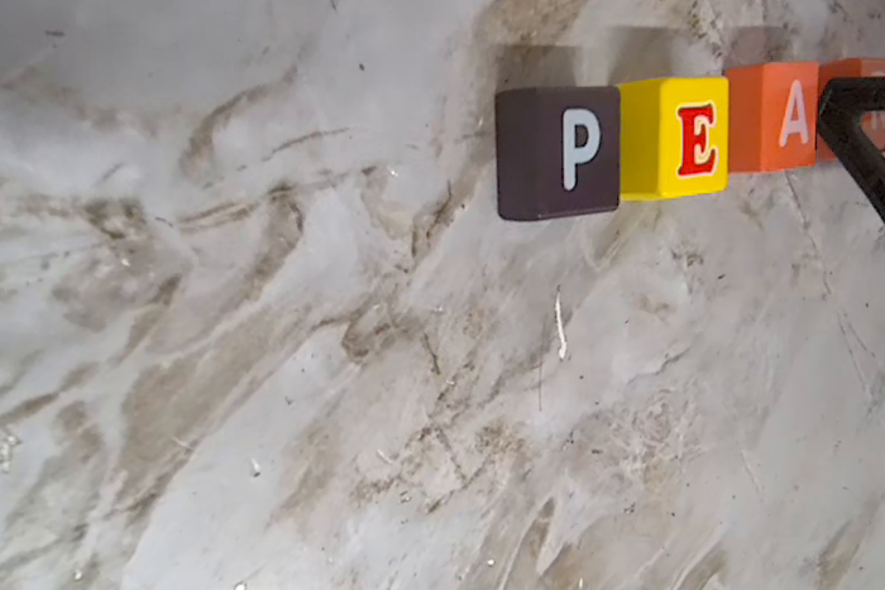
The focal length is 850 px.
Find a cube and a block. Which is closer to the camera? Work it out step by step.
Cube: pixel (770, 142), depth: about 25.8 cm
Block: pixel (559, 125), depth: about 20.5 cm
Compare the depths: 20.5 < 25.8
Closer: block
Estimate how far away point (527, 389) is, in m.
0.235
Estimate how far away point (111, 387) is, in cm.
16.7
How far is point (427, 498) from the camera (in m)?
0.220
